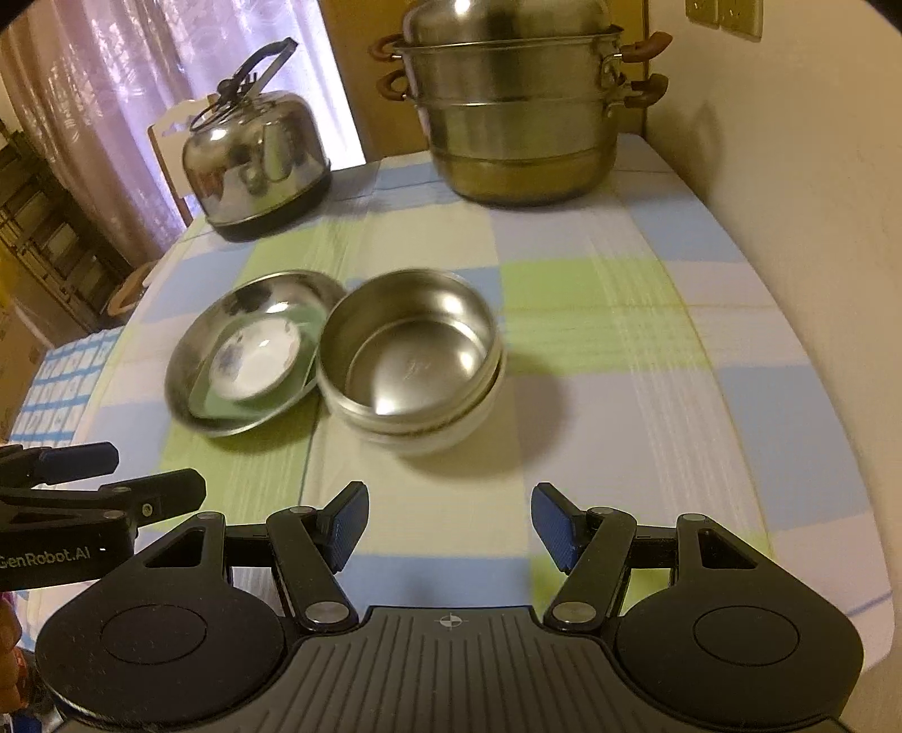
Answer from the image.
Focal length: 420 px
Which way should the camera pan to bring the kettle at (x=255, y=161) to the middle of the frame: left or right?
left
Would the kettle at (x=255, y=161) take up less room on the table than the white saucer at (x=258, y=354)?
no
